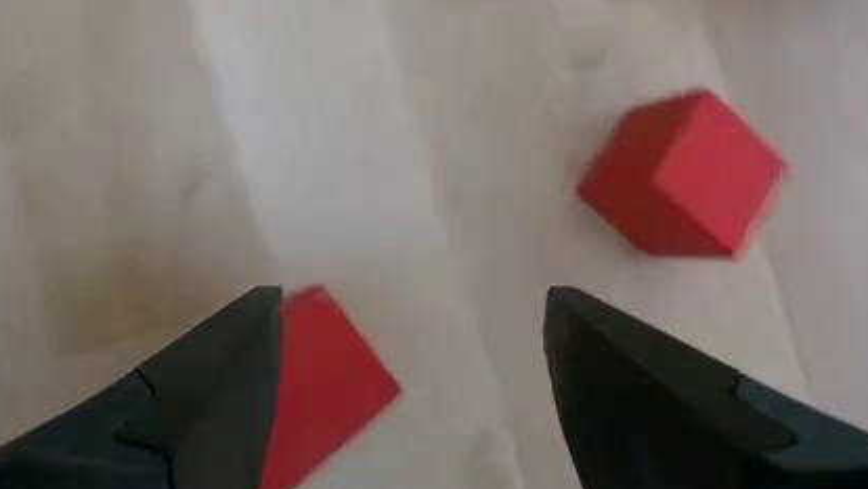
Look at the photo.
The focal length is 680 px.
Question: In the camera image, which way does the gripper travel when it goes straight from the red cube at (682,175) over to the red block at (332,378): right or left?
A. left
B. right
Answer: A

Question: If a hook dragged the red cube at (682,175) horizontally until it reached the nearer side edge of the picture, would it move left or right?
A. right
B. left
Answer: A

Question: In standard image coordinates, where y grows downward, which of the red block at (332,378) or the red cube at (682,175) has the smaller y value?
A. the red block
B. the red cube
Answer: B

